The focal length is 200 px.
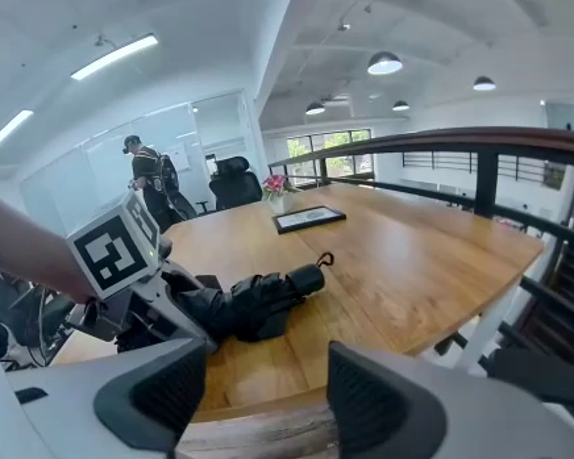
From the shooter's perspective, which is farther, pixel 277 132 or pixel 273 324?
pixel 277 132

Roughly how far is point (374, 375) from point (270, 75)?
3.056 m

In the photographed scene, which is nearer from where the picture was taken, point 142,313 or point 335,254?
point 142,313

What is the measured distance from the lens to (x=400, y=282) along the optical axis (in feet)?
0.914

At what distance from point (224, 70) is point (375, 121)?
4.642 metres

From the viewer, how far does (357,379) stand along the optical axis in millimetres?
63

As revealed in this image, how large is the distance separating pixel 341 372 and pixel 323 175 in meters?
1.710

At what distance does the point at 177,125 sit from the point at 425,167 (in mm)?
6346

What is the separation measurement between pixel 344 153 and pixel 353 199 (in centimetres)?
60.6

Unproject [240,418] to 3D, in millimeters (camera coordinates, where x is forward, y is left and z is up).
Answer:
(145, 42, -190)

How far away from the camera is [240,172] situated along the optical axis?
1.800 metres

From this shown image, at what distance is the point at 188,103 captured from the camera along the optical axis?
113.51 inches

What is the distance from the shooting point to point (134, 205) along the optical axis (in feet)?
0.542

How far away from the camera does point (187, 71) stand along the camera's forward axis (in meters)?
2.654

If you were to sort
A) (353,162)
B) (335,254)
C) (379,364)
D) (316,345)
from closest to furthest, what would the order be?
(379,364)
(316,345)
(335,254)
(353,162)

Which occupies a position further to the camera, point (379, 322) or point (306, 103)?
point (306, 103)

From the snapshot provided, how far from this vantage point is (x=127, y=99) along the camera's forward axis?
2.503 m

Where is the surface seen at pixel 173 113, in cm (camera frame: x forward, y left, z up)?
(288.7, 190.6, 205.9)

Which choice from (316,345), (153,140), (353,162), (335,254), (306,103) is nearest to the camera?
(316,345)

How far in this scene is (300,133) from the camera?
17.220ft

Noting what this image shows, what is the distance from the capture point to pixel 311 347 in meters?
0.201

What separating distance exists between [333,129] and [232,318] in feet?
20.065

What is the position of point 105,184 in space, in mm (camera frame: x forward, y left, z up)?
(2850, 3360, 930)
